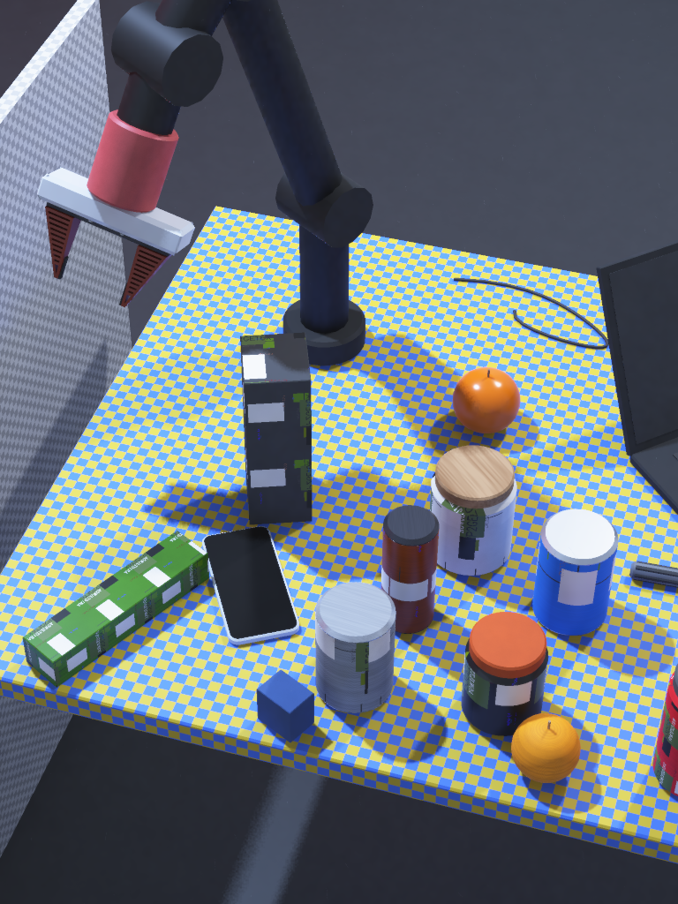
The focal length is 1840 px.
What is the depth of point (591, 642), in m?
1.800
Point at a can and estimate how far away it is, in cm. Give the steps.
Pixel: (575, 571)
Endpoints: (565, 634), (583, 510)
Apparent size = √((583 − 565)² + (634 − 510)²) = 125 px
Real size ≈ 12.5 cm
Depth = focal length × real size / apparent size = 1840 × 12.5 / 125 = 184.0 cm
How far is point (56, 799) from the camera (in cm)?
251.7
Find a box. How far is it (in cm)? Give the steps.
Pixel: (116, 608)
Endpoints: (33, 667), (200, 547)
Apparent size = √((200 − 33)² + (667 − 547)²) = 206 px
Real size ≈ 20.4 cm
Depth = focal length × real size / apparent size = 1840 × 20.4 / 206 = 182.2 cm
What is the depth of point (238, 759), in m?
2.568
